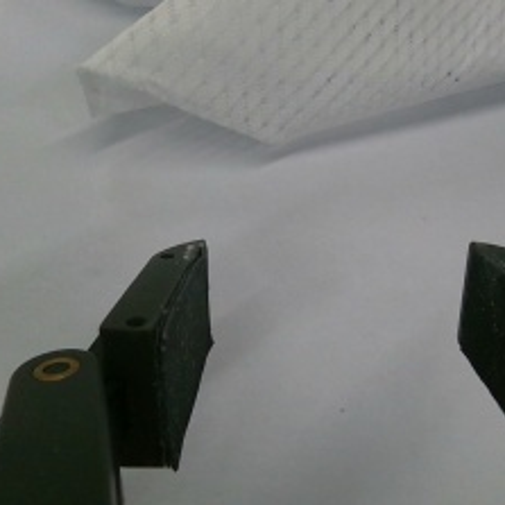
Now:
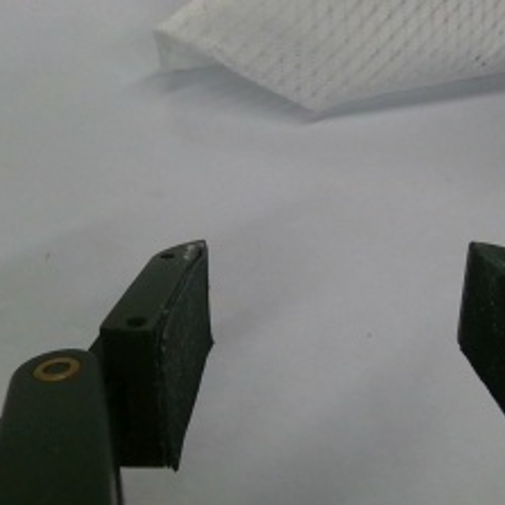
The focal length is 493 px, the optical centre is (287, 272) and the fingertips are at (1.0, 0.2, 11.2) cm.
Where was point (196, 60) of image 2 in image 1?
[128, 100]
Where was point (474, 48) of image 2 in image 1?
[444, 63]
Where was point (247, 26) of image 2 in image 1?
[183, 53]
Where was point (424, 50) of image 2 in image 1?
[388, 69]
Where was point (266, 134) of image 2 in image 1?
[217, 180]
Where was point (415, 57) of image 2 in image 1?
[378, 77]
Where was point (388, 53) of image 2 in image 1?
[347, 74]
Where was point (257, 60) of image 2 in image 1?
[197, 91]
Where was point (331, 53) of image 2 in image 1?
[282, 77]
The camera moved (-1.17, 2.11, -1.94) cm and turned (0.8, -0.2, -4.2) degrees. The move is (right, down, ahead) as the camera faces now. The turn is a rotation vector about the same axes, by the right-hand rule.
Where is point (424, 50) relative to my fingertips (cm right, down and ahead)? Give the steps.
Same point in image 1: (388, 69)
Lens distortion: small
Without the rotation = (388, 69) rotated by (-0.8, 0.2, 4.2) degrees = (404, 85)
Parallax in y = 85 - 50 = 35 px
Pixels from centre = 85 - 272 = -187 px
Depth = (focal length × move down - pixels from centre × move ahead) / parallax = (493 × 2.11 - (-187) × (-1.94)) / 35 = (1040.23 - 362.78) / 35 = 677.45 / 35 = 19.4 cm
Right of the camera = (x - centre x) × depth / focal length = (424 - 287) × 19.4 / 493 = 5.4 cm
Down from the camera = (y - centre y) × depth / focal length = (50 - 272) × 19.4 / 493 = -8.7 cm
Offset = (right, down, depth) - fingertips = (5.4, -8.7, 19.4) - (1.0, 0.2, 11.2) = (4.4, -8.9, 8.2) cm
Between the fingers? no
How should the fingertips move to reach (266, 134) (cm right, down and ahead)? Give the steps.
Same point in image 1: (217, 180)
Lens distortion: small
Without the rotation = (217, 180) rotated by (-0.8, 0.2, 4.2) degrees = (226, 182)
Parallax in y = 182 - 134 = 48 px
Pixels from centre = 182 - 272 = -90 px
Depth = (focal length × move down - pixels from centre × move ahead) / parallax = (493 × 2.11 - (-90) × (-1.94)) / 48 = (1040.23 - 174.6) / 48 = 865.63 / 48 = 18.0 cm
Right of the camera = (x - centre x) × depth / focal length = (266 - 287) × 18.0 / 493 = -0.8 cm
Down from the camera = (y - centre y) × depth / focal length = (134 - 272) × 18.0 / 493 = -5.0 cm
Offset = (right, down, depth) - fingertips = (-0.8, -5.0, 18.0) - (1.0, 0.2, 11.2) = (-1.8, -5.2, 6.8) cm
Between the fingers? no
